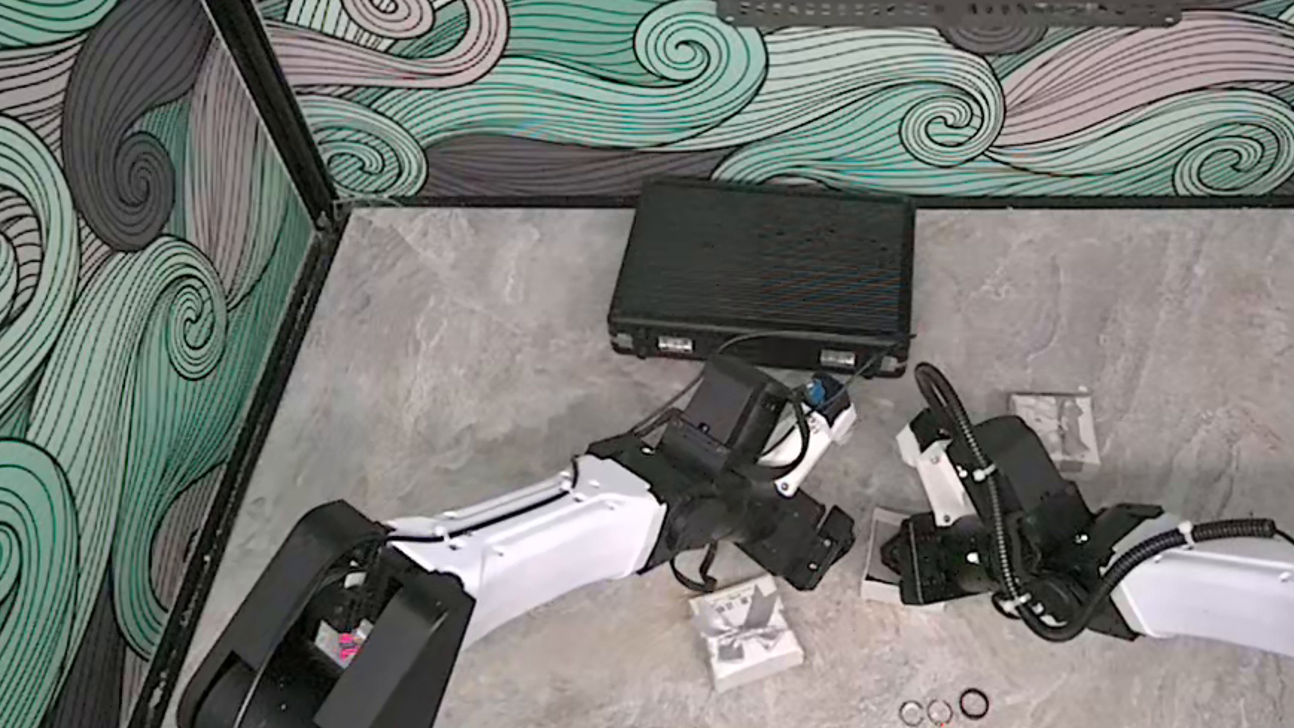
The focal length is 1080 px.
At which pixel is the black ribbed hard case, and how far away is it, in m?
(827, 249), 1.110 m
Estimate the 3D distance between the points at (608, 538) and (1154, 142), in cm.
86.3
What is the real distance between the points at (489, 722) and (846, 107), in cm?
70.6
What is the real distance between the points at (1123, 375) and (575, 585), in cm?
67.2
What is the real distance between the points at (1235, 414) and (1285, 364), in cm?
9.0
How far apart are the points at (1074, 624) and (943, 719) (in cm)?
25.3
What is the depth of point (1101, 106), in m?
1.194
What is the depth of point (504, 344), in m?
1.113
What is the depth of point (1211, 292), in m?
1.163
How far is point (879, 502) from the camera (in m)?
0.991
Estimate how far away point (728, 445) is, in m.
0.731
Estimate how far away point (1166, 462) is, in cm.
101.4
